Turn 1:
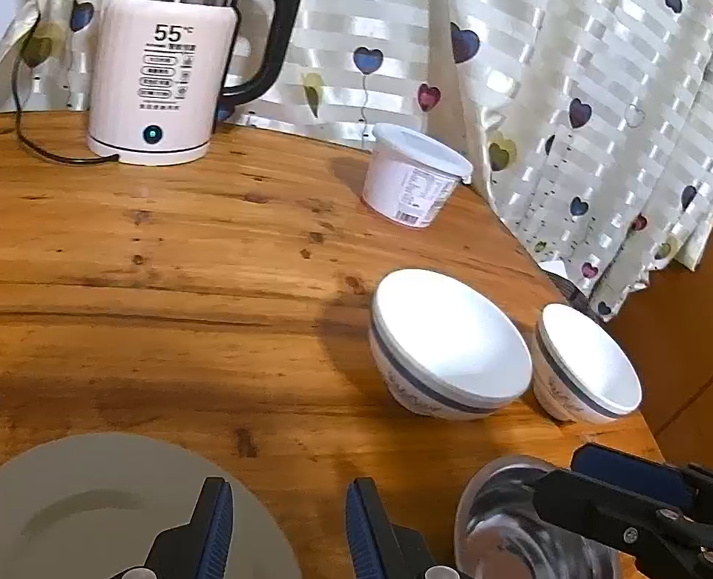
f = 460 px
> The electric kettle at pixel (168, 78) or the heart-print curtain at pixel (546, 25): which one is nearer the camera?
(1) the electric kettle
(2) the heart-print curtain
(1)
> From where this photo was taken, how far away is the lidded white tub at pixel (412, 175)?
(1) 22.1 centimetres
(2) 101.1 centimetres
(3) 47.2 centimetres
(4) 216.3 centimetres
(3)
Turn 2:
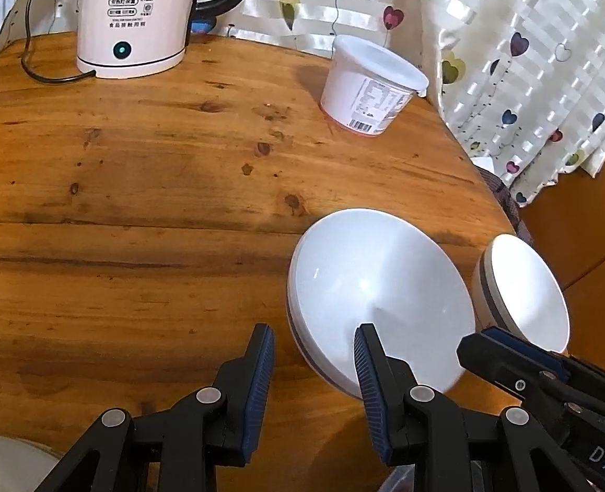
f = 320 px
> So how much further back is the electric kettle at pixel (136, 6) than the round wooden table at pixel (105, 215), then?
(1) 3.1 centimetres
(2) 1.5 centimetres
(1)
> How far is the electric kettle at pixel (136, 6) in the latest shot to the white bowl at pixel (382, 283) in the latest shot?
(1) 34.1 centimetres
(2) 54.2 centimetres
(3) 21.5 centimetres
(1)
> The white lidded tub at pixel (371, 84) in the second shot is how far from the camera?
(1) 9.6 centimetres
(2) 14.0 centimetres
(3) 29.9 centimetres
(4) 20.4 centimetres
(3)
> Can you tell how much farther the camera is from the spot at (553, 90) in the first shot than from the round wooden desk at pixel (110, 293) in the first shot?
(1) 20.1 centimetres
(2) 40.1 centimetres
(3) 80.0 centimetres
(2)
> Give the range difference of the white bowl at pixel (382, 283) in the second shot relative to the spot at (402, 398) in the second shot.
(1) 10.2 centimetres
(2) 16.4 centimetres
(1)
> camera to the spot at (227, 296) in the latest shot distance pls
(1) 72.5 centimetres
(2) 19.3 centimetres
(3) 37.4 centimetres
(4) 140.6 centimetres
(2)
